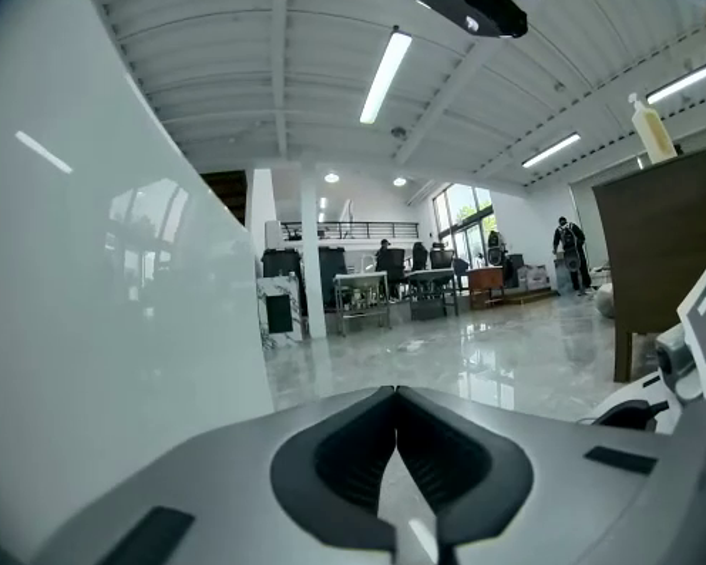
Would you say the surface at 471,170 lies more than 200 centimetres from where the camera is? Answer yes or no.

Yes.

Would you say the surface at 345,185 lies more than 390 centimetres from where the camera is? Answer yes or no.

Yes.

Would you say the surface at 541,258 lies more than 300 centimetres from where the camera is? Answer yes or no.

Yes.

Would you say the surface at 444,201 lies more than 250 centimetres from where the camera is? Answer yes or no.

Yes.

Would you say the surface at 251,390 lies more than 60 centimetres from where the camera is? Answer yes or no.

No.

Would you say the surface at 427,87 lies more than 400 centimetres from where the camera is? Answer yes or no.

No.

